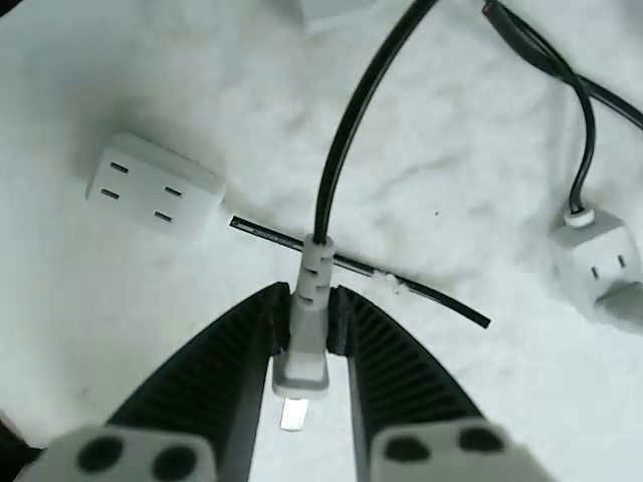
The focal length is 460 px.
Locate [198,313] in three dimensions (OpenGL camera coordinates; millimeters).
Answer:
(-58, -39, -224)

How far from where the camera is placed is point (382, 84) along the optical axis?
186 millimetres

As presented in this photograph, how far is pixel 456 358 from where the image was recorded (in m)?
0.24

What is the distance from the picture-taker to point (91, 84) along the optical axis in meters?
0.18

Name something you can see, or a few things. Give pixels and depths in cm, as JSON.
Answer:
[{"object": "two-prong plug", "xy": [302, 342], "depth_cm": 12.6}, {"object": "empty outlet socket", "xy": [154, 185], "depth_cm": 19.3}]

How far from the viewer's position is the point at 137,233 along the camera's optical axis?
21.0cm

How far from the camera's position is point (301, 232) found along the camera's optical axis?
209 mm

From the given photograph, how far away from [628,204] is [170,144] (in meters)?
0.20

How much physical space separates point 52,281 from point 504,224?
0.702ft

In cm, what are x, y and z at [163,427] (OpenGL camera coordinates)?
(-2.7, -3.4, -8.2)

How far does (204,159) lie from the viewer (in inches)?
7.78

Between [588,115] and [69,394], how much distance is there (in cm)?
28.1

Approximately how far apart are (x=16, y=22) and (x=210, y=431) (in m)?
0.18

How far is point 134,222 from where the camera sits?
0.20 metres

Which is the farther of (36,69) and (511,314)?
(511,314)

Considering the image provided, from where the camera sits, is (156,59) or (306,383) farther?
(156,59)

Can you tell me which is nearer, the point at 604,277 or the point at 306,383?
the point at 306,383

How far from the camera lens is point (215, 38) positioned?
0.594ft
